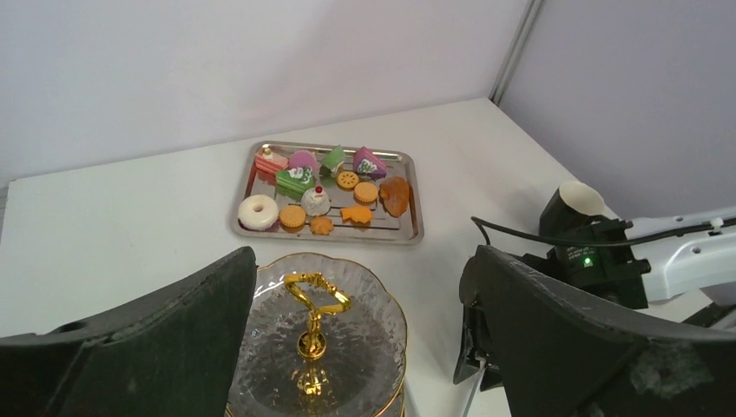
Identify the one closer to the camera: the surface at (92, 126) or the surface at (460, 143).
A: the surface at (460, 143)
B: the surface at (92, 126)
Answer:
B
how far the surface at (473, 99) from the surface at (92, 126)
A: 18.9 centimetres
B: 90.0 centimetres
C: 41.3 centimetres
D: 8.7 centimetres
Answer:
B
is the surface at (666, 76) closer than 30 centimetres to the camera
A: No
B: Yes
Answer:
A
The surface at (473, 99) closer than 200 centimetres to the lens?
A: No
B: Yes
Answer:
B
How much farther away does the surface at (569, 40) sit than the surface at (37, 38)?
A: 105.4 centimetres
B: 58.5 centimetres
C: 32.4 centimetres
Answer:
C
